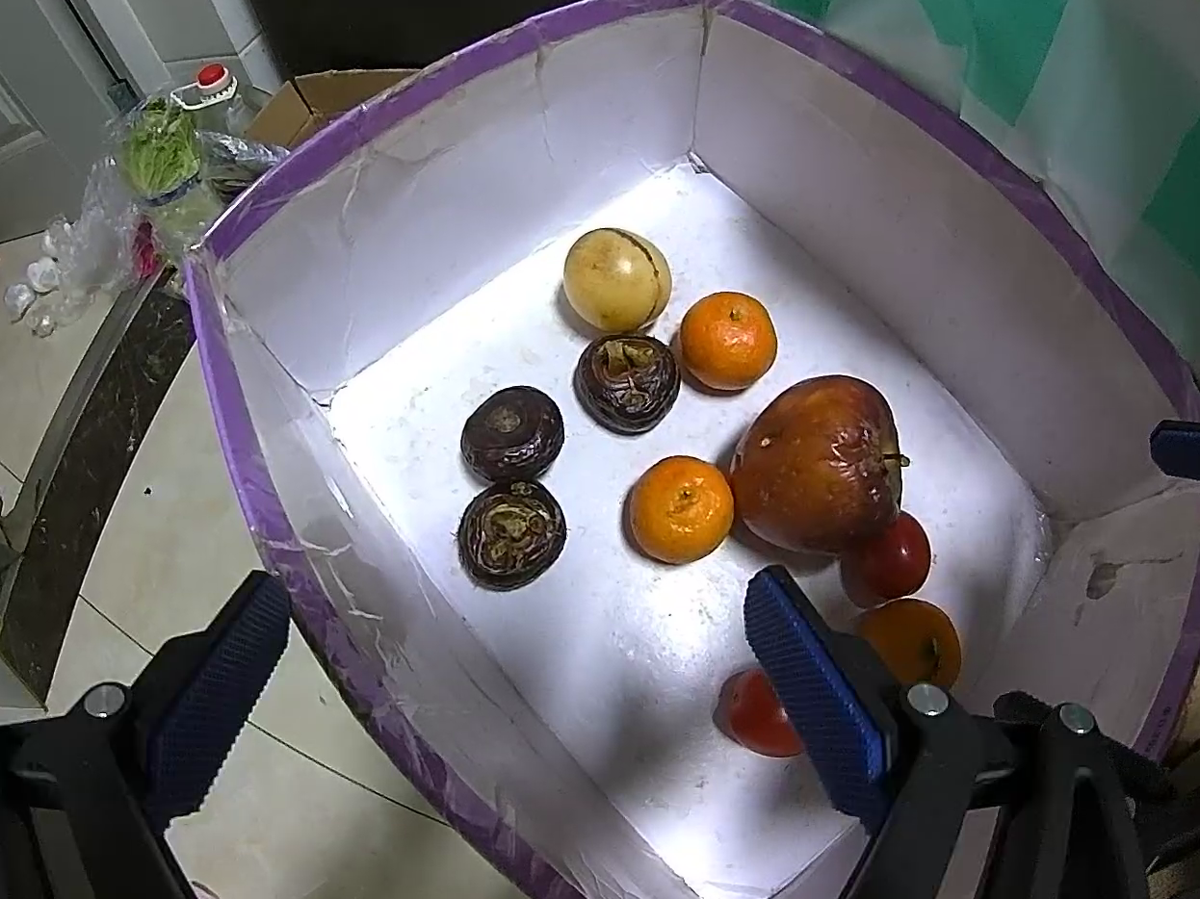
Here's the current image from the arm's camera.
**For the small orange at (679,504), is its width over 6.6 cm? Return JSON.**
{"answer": false}

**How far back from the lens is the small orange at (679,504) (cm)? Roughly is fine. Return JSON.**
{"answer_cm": 20}

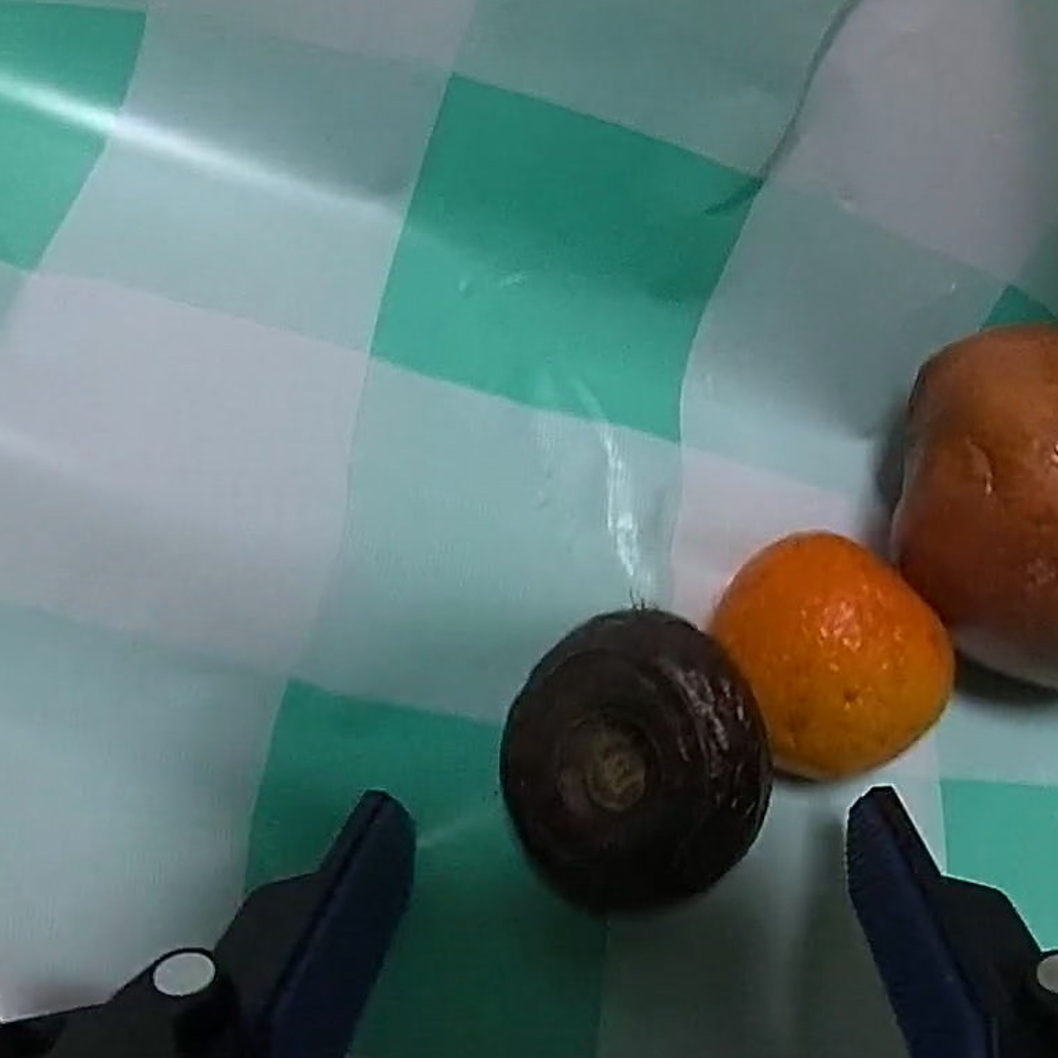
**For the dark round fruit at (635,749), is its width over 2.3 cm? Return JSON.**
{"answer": true}

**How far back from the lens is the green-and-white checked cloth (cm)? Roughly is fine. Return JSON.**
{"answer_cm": 12}

